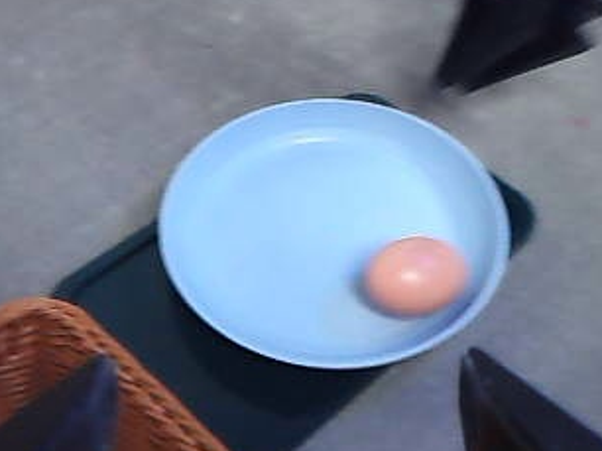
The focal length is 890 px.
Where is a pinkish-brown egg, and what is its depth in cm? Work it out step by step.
Pixel: (418, 274)
Endpoints: (364, 276), (467, 276)
Size in pixels = 467 − 364 = 103 px
Real size ≈ 5.8 cm
Distance from the camera = focal length × real size ÷ size in pixels = 890 × 5.8 ÷ 103 = 50.1 cm
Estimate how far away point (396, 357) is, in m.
0.476
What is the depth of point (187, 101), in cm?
64.3
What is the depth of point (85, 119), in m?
0.629
